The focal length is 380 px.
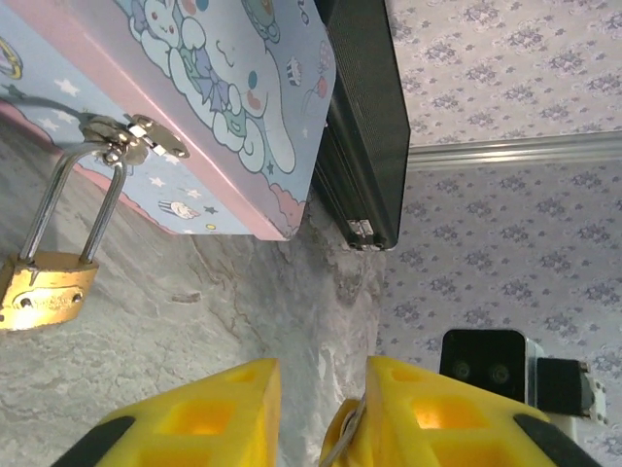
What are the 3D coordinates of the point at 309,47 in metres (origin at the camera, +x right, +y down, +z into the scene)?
(-0.003, -0.099, 0.201)

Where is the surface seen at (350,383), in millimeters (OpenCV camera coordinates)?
(47, 202, 515)

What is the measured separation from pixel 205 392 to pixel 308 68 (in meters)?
0.17

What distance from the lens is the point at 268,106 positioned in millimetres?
167

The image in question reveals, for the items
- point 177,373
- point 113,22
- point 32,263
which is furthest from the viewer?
point 177,373

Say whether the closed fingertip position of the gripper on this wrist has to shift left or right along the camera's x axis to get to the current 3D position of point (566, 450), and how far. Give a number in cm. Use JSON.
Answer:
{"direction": "right", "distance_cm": 3.4}

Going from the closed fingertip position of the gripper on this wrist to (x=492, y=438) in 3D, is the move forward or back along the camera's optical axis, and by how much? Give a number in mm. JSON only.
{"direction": "back", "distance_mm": 36}

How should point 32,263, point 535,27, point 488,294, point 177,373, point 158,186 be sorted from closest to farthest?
point 32,263 → point 158,186 → point 177,373 → point 535,27 → point 488,294

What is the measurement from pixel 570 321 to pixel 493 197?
0.28 meters

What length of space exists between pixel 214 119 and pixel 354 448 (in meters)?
0.11

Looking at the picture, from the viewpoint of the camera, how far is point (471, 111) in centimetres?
75.3

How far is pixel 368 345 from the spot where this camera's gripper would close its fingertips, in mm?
531

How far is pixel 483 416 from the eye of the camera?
0.205 ft

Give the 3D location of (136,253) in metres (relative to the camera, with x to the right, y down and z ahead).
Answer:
(-0.091, 0.010, 0.193)

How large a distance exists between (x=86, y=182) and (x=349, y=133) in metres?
0.21

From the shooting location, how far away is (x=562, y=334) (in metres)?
0.63

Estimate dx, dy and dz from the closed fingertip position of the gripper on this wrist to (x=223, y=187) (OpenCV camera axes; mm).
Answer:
(-37, -53, 53)

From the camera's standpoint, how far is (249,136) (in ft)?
0.50

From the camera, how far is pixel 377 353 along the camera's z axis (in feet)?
2.35

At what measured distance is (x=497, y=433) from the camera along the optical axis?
2.26 inches

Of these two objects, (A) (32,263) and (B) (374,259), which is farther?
(B) (374,259)

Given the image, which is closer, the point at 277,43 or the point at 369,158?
the point at 277,43

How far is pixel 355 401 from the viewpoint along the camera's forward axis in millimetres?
110

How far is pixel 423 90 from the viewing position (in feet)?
2.40

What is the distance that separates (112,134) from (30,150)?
0.05 metres

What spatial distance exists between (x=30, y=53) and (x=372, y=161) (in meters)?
0.29

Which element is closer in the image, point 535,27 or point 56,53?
point 56,53
